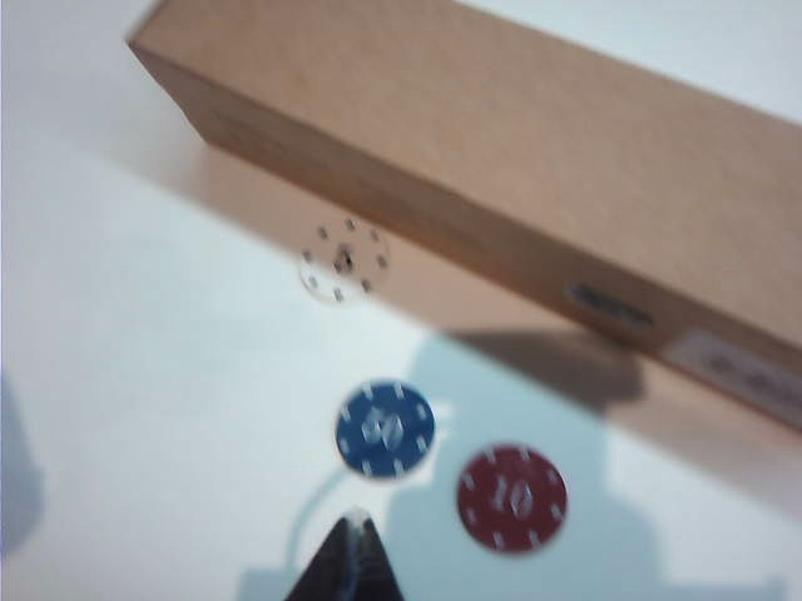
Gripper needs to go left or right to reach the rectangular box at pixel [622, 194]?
Right.
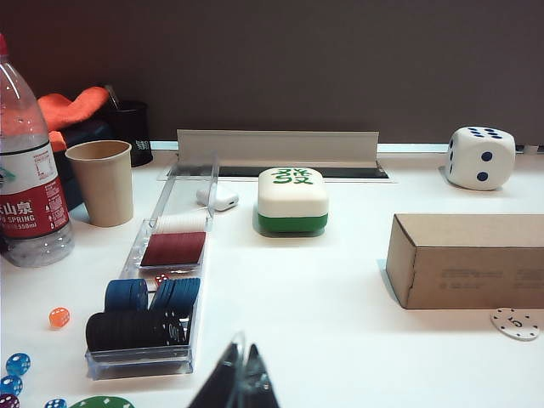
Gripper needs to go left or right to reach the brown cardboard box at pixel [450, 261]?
Right.
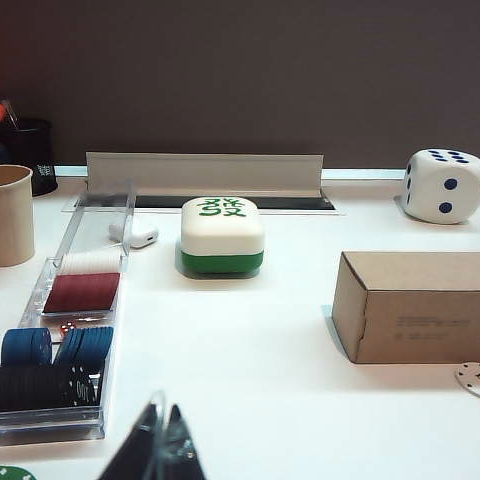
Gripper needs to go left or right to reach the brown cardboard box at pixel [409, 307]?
Right.
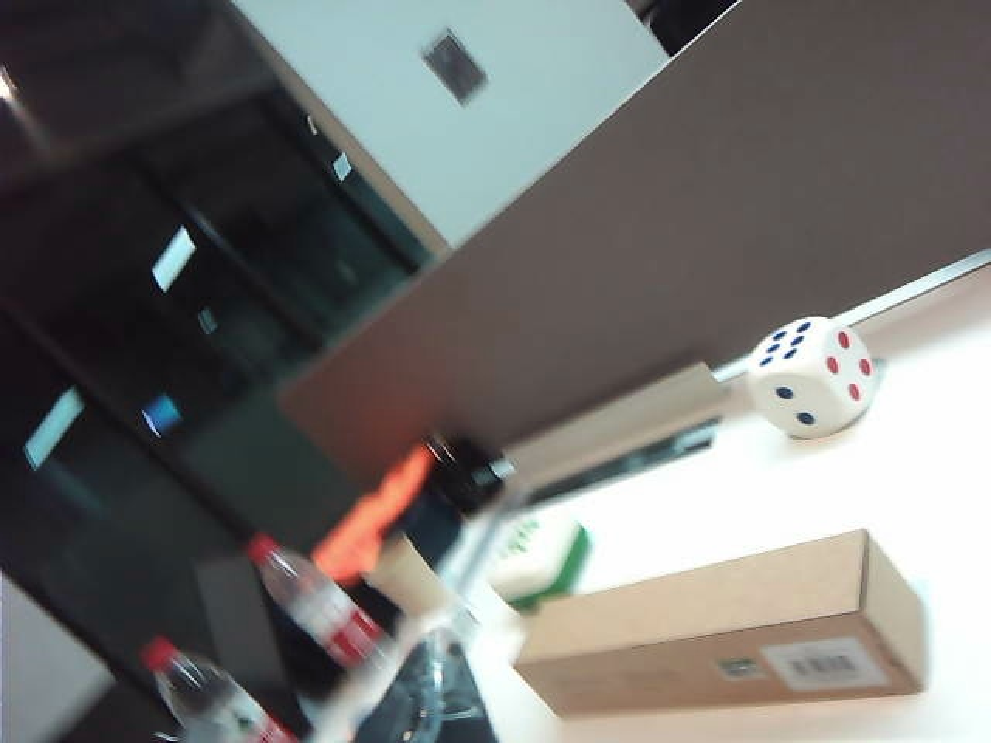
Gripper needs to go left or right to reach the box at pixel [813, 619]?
Right.
